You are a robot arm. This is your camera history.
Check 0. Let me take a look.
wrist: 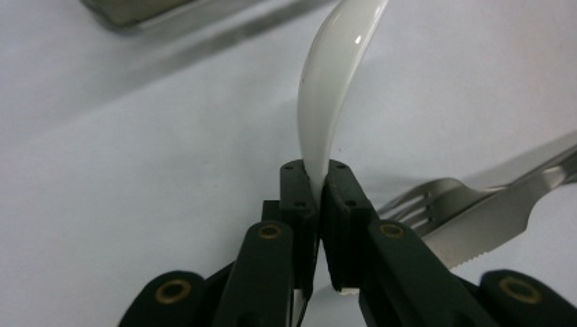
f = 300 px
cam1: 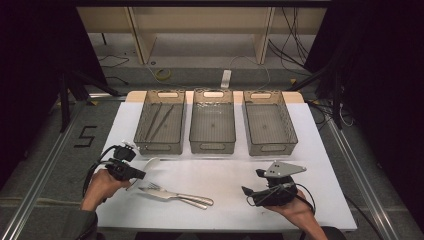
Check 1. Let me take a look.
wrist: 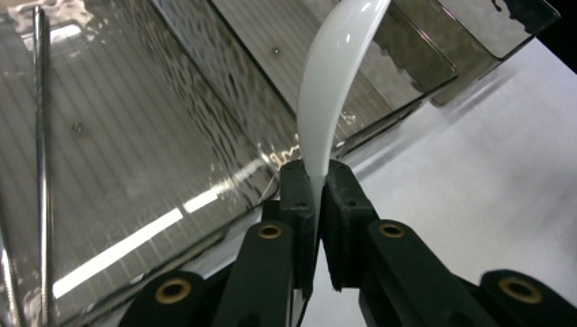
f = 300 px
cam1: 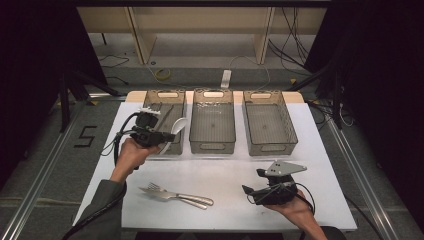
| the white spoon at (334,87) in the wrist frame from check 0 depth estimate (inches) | 3.7 |
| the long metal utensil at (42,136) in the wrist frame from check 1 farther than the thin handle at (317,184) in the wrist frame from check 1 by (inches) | 4.4 |
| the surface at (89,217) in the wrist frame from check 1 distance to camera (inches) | 7.6 |
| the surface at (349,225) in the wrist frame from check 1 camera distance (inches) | 2.9 |
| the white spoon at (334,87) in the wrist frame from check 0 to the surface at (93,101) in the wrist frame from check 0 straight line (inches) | 3.8 |
